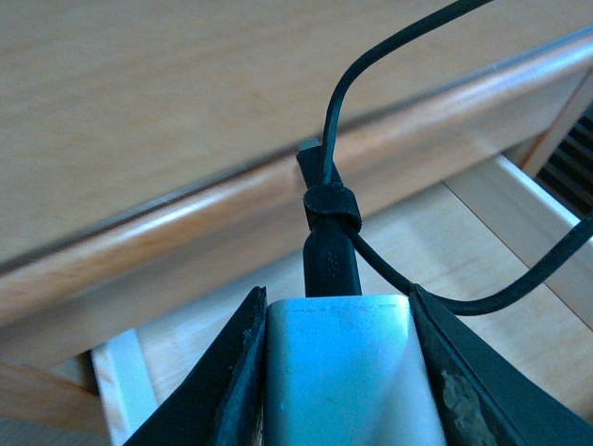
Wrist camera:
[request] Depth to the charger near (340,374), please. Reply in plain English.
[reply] The depth is 7.7 cm.
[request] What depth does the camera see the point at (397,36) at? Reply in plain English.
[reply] I'd estimate 14.1 cm.
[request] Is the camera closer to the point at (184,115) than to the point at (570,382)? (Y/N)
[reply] Y
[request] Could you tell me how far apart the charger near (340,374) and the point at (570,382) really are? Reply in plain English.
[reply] Around 32.8 cm, point to point.
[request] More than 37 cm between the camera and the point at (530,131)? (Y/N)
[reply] N
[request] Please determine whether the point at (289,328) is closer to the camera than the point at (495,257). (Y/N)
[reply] Y
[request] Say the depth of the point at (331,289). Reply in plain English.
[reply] The camera is 10.1 cm from the point at (331,289).
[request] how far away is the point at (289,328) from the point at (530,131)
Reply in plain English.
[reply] roughly 28.0 cm
